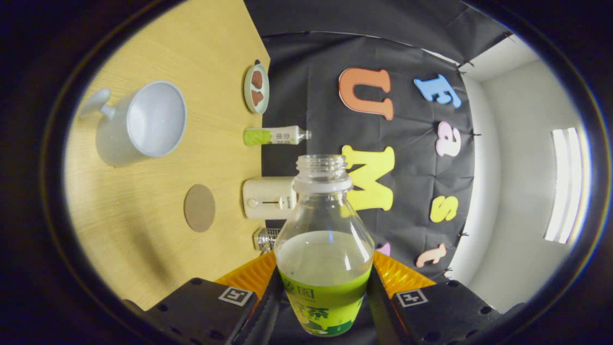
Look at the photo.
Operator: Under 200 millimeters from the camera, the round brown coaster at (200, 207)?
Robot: no
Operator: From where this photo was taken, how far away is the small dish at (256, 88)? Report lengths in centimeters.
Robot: approx. 57.6 centimeters
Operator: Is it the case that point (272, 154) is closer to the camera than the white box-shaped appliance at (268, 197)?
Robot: no
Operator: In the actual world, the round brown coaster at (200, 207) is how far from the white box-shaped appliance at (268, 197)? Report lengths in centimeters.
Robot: approx. 21.0 centimeters
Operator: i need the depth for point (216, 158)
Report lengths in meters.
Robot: approx. 0.425 meters
